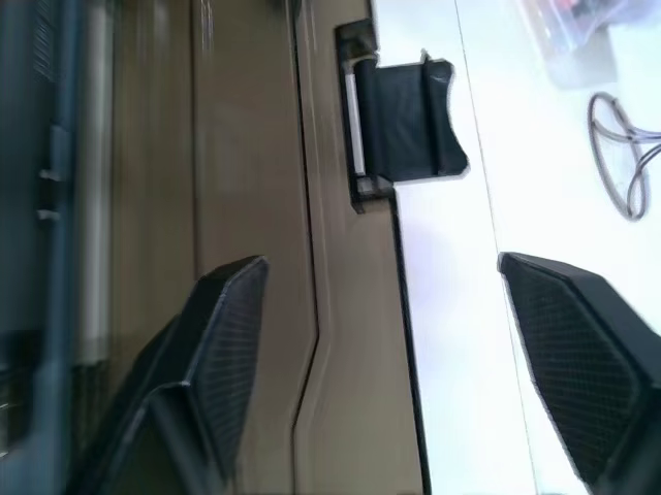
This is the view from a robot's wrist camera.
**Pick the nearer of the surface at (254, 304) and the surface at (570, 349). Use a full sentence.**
Between the surface at (254, 304) and the surface at (570, 349), the one that comes first in depth is the surface at (570, 349).

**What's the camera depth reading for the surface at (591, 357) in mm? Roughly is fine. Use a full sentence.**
The surface at (591, 357) is at a depth of 67 millimeters.

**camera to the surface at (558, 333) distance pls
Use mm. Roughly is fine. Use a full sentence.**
From the lens, the surface at (558, 333) is about 76 millimeters away.

